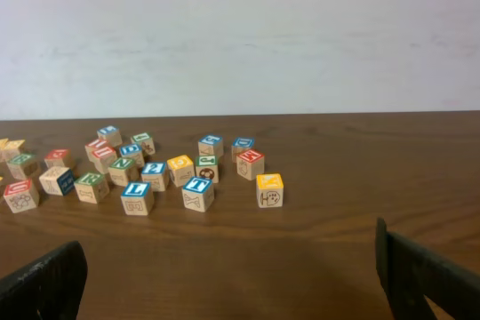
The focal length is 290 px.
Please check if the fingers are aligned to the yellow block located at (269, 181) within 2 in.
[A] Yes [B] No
[B]
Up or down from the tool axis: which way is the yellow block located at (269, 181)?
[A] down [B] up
[A]
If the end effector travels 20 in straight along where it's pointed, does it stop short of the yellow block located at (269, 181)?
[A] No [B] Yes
[A]
